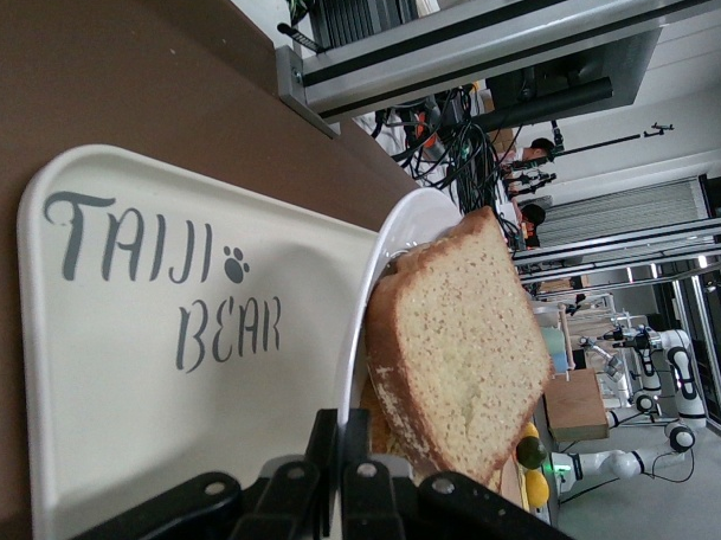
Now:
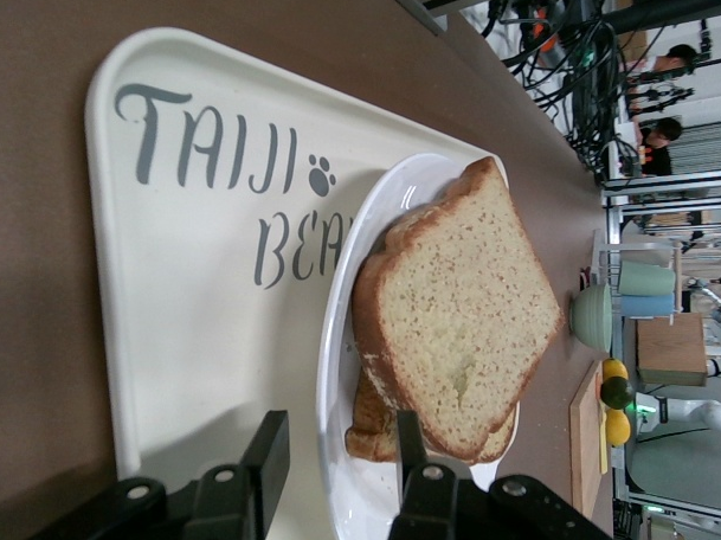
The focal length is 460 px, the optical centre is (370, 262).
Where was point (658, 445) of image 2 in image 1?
[578, 503]
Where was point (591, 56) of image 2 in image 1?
[467, 149]
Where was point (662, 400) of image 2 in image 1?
[574, 457]
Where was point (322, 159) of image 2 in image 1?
[236, 249]
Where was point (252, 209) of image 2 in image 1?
[173, 298]
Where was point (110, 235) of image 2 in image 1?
[38, 329]
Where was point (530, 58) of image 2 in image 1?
[416, 153]
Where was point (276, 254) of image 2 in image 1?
[196, 338]
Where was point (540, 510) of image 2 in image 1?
on the gripper
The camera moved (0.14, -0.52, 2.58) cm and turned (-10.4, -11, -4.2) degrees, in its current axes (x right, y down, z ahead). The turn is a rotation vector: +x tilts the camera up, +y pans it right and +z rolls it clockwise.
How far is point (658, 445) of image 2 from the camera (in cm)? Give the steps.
Match in image 1: (578, 503)
Lens distortion: small
Without the rotation = (578, 503) rotated by (10.4, 11, 4.2) degrees = (656, 441)
Shift in y = 441 - 445 = -4 px, too small to triangulate
Depth by eye: about 233.2 cm
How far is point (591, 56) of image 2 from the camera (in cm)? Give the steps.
Match in image 1: (467, 149)
Lens distortion: small
Without the rotation = (467, 149) rotated by (10.4, 11, 4.2) degrees = (587, 56)
Shift in x = 587 - 591 = -4 px, too small to triangulate
Depth by eye: about 83.2 cm
